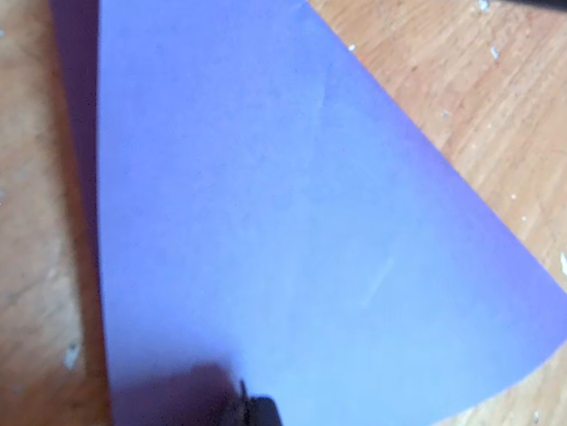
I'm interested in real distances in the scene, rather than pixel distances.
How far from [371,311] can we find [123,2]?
8.1cm

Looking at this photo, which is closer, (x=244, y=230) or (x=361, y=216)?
(x=244, y=230)

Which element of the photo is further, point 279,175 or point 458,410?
point 458,410

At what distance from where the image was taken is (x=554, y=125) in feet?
0.58

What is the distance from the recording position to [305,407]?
10.9cm

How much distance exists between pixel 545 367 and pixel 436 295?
7.1 cm

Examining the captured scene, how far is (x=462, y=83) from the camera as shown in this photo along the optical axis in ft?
0.47

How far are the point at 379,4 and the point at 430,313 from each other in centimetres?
7.3

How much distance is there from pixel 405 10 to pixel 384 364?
0.08 metres

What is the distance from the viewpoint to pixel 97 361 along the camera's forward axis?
8.1cm

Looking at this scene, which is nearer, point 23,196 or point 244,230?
point 23,196

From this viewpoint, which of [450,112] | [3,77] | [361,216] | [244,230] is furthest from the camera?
[450,112]

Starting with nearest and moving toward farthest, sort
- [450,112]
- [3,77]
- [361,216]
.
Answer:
[3,77]
[361,216]
[450,112]

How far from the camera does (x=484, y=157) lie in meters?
0.15

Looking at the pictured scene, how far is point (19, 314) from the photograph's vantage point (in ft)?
0.24

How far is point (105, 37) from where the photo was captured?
2.98 inches

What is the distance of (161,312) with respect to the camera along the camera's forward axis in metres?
0.09

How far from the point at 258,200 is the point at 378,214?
35 millimetres

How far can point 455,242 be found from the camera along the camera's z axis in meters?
0.14

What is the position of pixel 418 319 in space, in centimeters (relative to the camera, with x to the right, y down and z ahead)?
(3.2, 2.3, 13.1)

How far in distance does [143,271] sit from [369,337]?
0.06 metres

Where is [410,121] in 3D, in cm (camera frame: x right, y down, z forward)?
(3.1, -2.2, 12.6)

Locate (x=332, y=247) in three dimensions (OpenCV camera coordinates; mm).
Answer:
(10, 6, 110)
